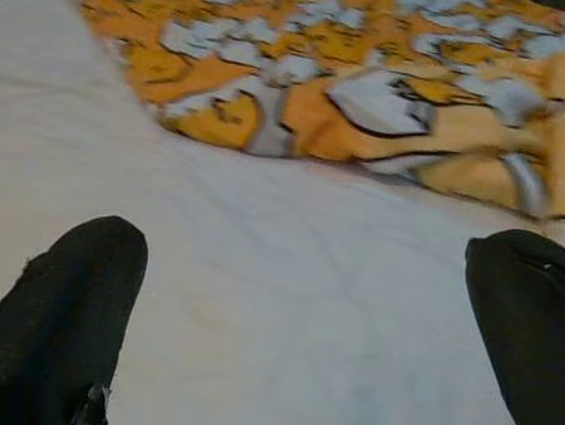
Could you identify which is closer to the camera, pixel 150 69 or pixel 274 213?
pixel 274 213

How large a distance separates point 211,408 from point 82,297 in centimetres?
27.1

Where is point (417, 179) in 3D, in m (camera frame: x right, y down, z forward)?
(0.131, -0.032, 0.506)

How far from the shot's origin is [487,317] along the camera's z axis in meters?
0.093

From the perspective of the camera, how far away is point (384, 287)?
40.6cm

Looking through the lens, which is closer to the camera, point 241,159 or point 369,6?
point 241,159

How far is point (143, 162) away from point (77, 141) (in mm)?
90

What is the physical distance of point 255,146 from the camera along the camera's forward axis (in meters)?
0.550

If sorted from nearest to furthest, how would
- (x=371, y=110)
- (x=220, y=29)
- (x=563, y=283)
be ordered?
(x=563, y=283)
(x=371, y=110)
(x=220, y=29)

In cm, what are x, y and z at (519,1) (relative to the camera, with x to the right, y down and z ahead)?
(46.7, -41.6, 102.6)

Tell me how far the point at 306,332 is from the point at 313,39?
1.905ft

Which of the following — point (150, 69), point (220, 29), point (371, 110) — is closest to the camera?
point (371, 110)

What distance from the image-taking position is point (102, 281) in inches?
3.12

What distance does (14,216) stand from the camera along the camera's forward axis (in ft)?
1.467

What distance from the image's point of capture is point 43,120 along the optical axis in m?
0.590

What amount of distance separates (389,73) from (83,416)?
1.832ft

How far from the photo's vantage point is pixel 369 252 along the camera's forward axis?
1.431 feet

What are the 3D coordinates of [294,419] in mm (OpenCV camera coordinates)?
(7, 128, 319)

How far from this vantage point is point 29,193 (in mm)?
477

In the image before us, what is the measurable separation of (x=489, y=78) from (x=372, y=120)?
6.74 inches

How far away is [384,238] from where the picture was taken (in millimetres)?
451

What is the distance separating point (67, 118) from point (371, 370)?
45.3cm

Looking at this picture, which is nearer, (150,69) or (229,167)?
(229,167)
